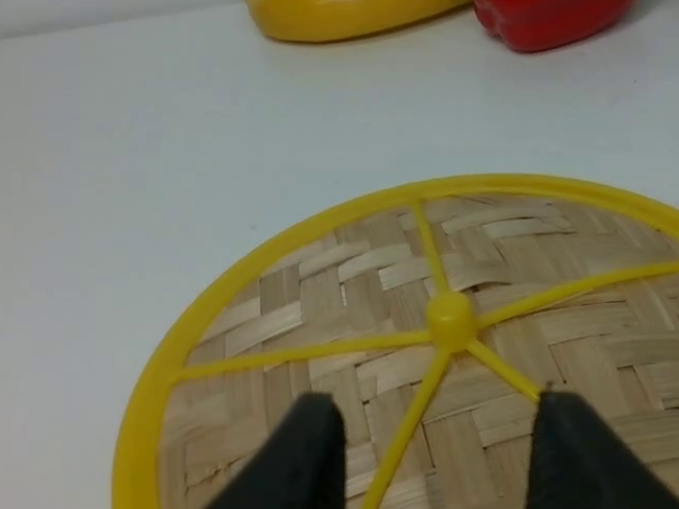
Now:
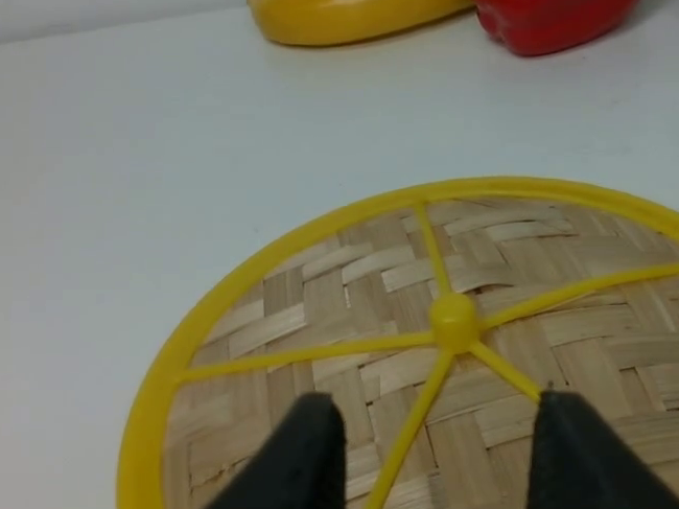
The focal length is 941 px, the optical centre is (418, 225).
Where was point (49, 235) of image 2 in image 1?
[45, 233]
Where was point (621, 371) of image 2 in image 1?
[619, 370]
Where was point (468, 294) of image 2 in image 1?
[465, 292]
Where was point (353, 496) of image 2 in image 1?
[352, 495]
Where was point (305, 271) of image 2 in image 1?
[302, 269]
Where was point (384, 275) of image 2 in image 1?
[381, 273]
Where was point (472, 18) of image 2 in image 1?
[470, 14]
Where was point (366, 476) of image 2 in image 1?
[363, 475]
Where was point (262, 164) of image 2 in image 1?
[259, 161]
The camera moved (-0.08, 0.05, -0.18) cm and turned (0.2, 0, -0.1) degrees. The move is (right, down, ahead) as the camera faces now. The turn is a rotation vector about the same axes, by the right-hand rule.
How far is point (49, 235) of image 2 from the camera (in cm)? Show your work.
Match in image 1: (45, 233)
Lens distortion: small
With the camera's turn undone = (45, 233) rotated by (-0.2, 0, 0.1) degrees = (45, 236)
Shift in x = 45 - 49 = -4 px, too small to triangulate
Depth ≈ 40.7 cm
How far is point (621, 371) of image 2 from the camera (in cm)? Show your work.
Match in image 1: (619, 370)
Lens distortion: small
With the camera's turn undone = (619, 370) rotated by (-0.2, 0, 0.1) degrees = (619, 374)
Shift in y = 374 - 371 = 3 px, too small to triangulate
Depth ≈ 28.4 cm
